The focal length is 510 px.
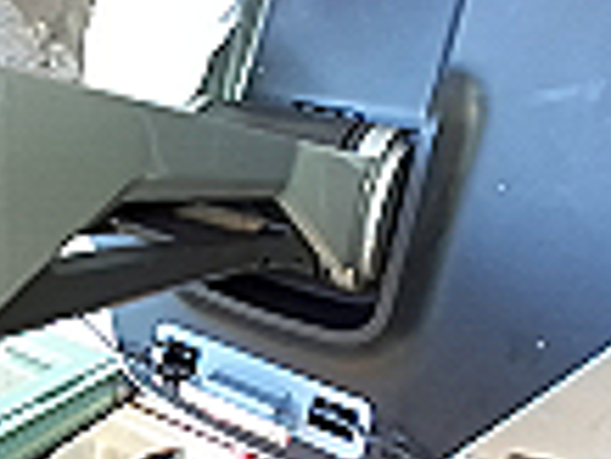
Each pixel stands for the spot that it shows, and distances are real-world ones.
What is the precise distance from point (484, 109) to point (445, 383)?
0.213 m

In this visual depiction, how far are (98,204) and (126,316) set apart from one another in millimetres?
426

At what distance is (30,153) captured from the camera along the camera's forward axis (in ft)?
0.429

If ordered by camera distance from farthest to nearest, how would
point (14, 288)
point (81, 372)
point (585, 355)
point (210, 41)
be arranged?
point (81, 372) → point (210, 41) → point (585, 355) → point (14, 288)

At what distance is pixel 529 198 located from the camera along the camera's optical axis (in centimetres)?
38.0

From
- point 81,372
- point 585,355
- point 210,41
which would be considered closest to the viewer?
point 585,355

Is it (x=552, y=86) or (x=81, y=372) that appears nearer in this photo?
(x=552, y=86)

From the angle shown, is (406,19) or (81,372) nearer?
(406,19)

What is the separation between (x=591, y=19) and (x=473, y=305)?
8.59 inches

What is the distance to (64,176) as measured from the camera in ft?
0.464

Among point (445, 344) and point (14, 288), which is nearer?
point (14, 288)

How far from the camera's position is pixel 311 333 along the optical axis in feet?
1.387

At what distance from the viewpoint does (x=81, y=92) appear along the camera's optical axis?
0.142 metres

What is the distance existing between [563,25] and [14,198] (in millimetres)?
382

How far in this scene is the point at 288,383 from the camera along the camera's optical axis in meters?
0.454

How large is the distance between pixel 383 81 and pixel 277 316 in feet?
0.723

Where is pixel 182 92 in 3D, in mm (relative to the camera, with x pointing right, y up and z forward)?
(-117, 130, 475)

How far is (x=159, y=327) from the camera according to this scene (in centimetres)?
52.4

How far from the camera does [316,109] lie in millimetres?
469

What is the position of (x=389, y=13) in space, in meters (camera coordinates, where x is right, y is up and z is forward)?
(0.070, 0.182, 0.432)

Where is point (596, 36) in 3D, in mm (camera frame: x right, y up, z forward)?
(202, 135, 367)

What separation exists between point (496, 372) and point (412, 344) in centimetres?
6.4

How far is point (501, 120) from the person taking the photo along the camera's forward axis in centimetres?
38.5
